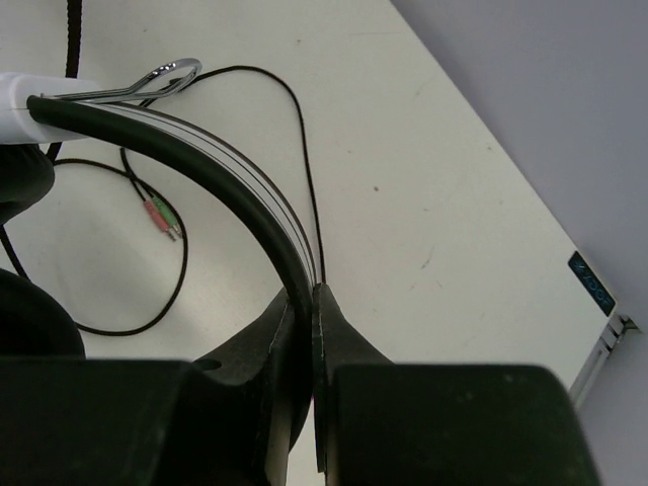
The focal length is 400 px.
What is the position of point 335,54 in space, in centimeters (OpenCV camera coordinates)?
(1.5, -25.2, 51.0)

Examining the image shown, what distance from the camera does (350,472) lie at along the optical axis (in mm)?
29

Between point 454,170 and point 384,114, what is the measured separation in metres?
0.123

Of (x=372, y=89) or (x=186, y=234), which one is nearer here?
(x=186, y=234)

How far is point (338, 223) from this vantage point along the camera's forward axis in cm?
46.7

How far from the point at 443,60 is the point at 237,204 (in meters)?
0.569

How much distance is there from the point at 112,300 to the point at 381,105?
0.391 metres

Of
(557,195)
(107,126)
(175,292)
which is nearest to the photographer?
(107,126)

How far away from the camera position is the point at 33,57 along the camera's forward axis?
1.258 feet

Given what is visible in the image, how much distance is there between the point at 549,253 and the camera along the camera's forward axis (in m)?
0.578

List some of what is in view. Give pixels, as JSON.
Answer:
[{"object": "black band", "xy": [243, 197]}]

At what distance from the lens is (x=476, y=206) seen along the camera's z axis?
0.545 m

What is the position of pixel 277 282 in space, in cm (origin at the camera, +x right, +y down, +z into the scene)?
(-5.0, 3.6, 42.9)

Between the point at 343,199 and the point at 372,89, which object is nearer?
the point at 343,199

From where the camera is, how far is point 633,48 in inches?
16.12

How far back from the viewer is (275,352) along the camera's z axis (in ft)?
0.272

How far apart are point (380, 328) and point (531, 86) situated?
36.6 centimetres

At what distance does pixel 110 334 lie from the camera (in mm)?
361
